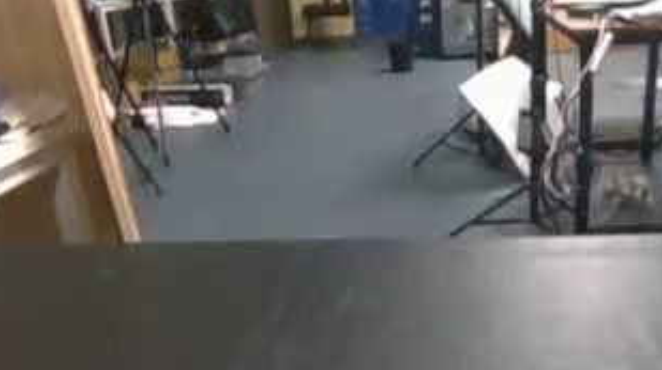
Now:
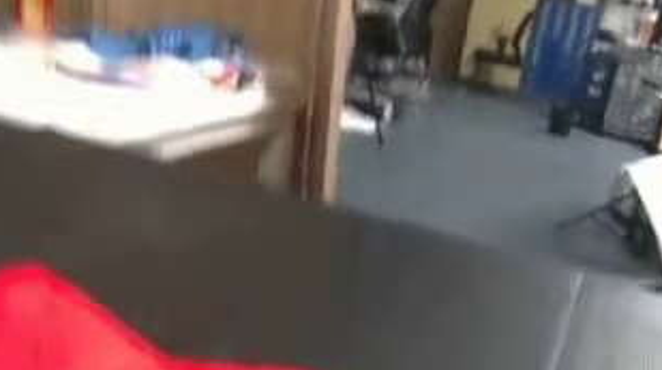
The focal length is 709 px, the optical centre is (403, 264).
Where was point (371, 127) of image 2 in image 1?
[213, 118]
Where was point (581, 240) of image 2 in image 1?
[439, 169]
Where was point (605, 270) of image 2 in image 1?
[467, 191]
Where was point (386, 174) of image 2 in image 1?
[236, 163]
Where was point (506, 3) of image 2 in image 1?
out of view
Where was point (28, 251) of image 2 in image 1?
out of view
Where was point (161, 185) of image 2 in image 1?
out of view
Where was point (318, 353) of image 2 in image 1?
out of view
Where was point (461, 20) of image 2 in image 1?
out of view
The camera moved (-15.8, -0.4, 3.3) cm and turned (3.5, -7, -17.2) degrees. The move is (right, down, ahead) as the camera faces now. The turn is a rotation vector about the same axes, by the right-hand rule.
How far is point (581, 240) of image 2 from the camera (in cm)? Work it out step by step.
Same point in image 1: (439, 169)
Lens distortion: small
Without the rotation = (439, 169) rotated by (-3.5, 7, 17.2) degrees = (546, 239)
Parallax in x = 546 - 581 = -35 px
Pixels from centre = 546 - 403 = 143 px
Depth = (focal length * move right - pixels from centre * move ahead) / parallax = (709 * (-15.8) - 143 * 3.3) / (-35) = (-11202.2 - 471.9) / (-35) = -11674.1 / (-35) = 333.5 cm
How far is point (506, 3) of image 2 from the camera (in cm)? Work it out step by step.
Same point in image 1: out of view, so can't triangulate
Depth: about 662.2 cm
